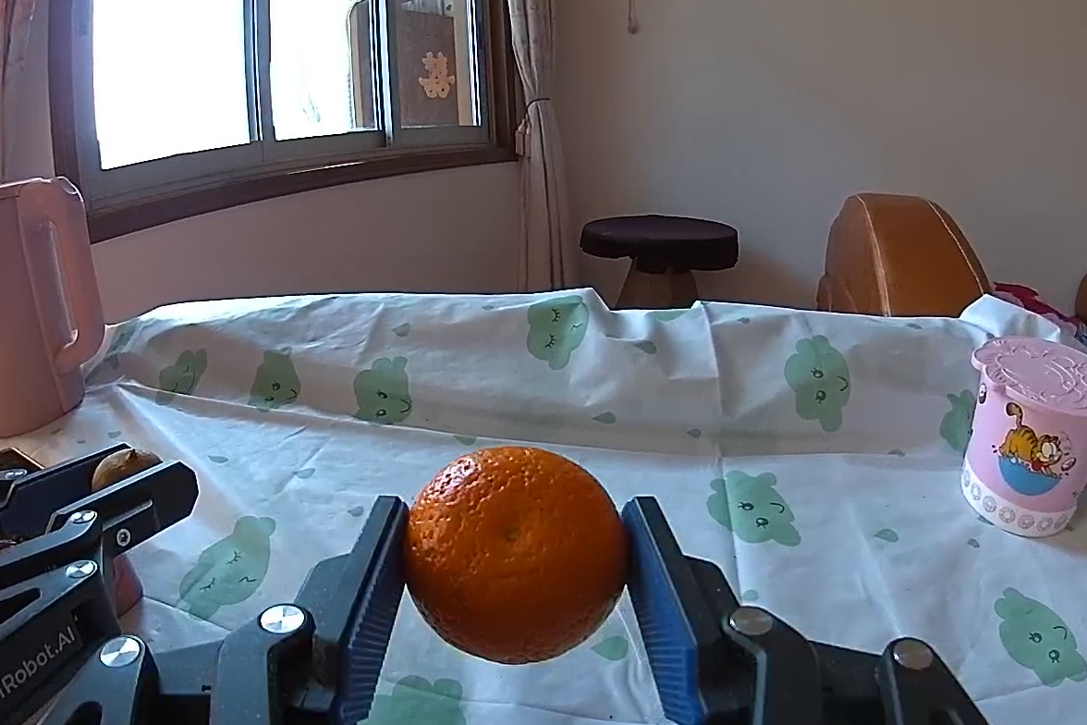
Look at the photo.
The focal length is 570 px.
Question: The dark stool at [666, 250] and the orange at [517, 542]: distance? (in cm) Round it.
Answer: 189

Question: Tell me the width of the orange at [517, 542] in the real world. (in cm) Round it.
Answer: 4

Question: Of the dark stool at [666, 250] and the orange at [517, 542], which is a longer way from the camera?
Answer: dark stool

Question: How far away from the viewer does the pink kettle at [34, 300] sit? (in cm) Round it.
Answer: 35

